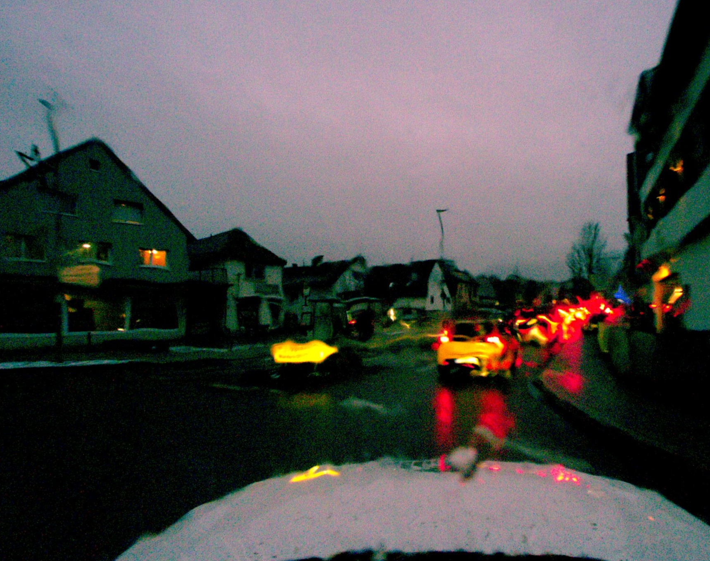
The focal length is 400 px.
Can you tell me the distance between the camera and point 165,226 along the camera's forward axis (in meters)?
30.5

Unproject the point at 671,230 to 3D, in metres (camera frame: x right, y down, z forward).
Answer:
(10.35, -1.65, 11.63)

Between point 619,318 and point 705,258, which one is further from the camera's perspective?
point 619,318

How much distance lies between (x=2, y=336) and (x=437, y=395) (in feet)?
83.3

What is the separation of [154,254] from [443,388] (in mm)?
27046

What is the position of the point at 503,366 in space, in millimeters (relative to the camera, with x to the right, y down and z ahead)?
(3621, 2069, 9116)

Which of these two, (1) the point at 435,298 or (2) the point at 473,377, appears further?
(1) the point at 435,298

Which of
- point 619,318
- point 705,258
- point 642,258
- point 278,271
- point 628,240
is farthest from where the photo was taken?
point 278,271

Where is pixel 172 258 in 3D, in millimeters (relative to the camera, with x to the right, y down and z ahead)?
(-12109, -1340, 30531)

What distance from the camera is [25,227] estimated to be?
25756 millimetres

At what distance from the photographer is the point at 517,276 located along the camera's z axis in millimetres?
47492

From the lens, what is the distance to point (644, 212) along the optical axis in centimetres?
1709

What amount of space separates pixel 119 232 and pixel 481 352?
26539 millimetres

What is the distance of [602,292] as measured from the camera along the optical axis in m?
22.4

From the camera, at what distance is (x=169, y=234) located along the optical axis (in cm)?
3054

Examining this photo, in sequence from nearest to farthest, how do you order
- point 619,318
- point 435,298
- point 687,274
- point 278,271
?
point 687,274
point 619,318
point 278,271
point 435,298

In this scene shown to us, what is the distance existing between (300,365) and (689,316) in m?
10.6

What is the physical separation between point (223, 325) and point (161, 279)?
5.65 metres

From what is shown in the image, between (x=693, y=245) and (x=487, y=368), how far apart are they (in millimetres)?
6438

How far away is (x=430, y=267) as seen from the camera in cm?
6032

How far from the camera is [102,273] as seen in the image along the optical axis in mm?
15685

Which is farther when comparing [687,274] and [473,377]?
[687,274]

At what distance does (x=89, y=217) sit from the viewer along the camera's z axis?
27.7m
